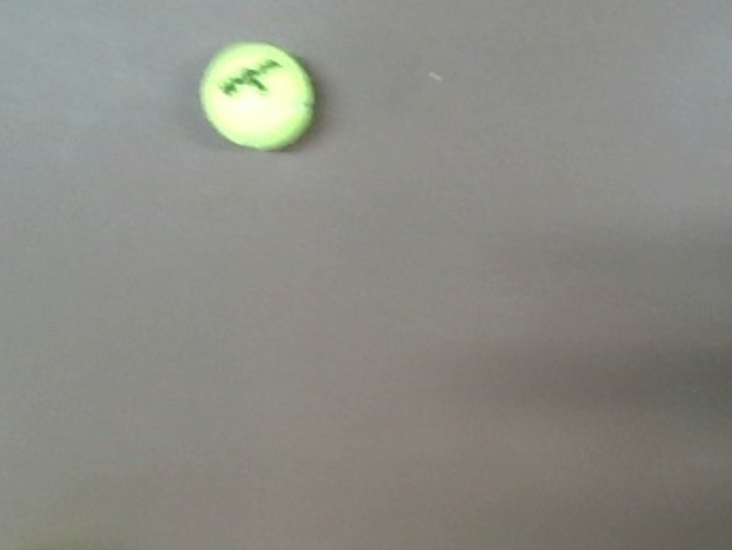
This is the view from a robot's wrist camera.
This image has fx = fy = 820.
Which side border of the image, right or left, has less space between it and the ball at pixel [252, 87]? left
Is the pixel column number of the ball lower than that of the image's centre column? yes
